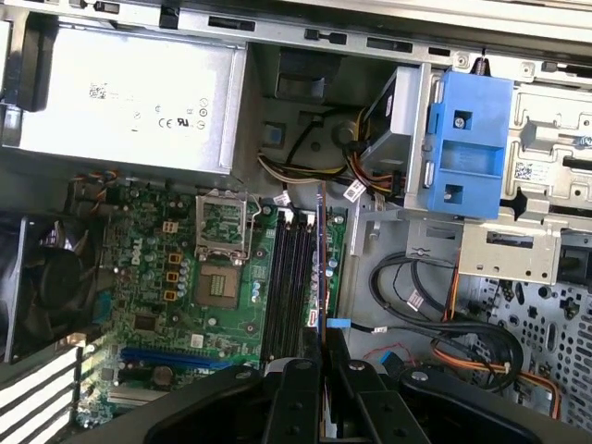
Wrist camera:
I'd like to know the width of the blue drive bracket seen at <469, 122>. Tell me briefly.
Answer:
The true width of the blue drive bracket seen at <469, 122> is 4 centimetres.
